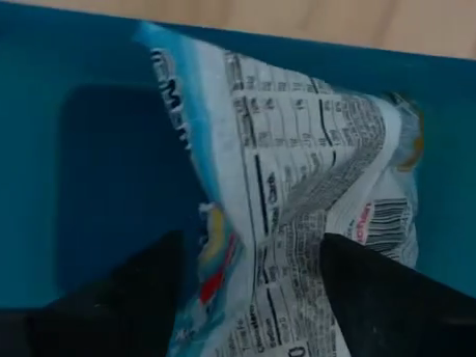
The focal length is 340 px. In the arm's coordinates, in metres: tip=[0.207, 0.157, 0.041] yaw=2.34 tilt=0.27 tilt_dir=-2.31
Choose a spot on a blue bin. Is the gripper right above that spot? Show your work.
Blue bin: at (53, 182)
Spot straight below the gripper: (258, 249)
Offset right in the picture ≈ -0.092 m
Offset up in the picture ≈ 0.020 m
Picture right, in the arm's axes = (cos(yaw), sin(yaw)) = (cos(2.34), sin(2.34)) = (-0.696, 0.718)
Picture up, in the arm's axes = (-sin(yaw), cos(yaw)) = (-0.718, -0.696)
Move = offset right × picture right + offset up × picture up = -0.092 × (-0.696, 0.718) + 0.020 × (-0.718, -0.696) = (0.050, -0.080) m
New position = tip + move = (0.207, 0.157) + (0.050, -0.080) = (0.257, 0.077) m
Length of the move = √(0.050² + (-0.080)²) = 0.094 m
Lined up (within 0.02 m)? 0.094 ≥ 0.02, so no
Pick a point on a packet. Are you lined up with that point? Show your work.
Packet: at (302, 146)
Spot straight below the gripper: (258, 249)
Offset right in the picture ≈ 0.011 m
Offset up in the picture ≈ 0.033 m
Picture right, in the arm's axes = (cos(yaw), sin(yaw)) = (cos(2.34), sin(2.34)) = (-0.696, 0.718)
Picture up, in the arm's axes = (-sin(yaw), cos(yaw)) = (-0.718, -0.696)
Move = offset right × picture right + offset up × picture up = 0.011 × (-0.696, 0.718) + 0.033 × (-0.718, -0.696) = (-0.031, -0.015) m
New position = tip + move = (0.207, 0.157) + (-0.031, -0.015) = (0.176, 0.142) m
Length of the move = √((-0.031)² + (-0.015)²) = 0.034 m
Lined up (within 0.02 m)? 0.034 ≥ 0.02, so no
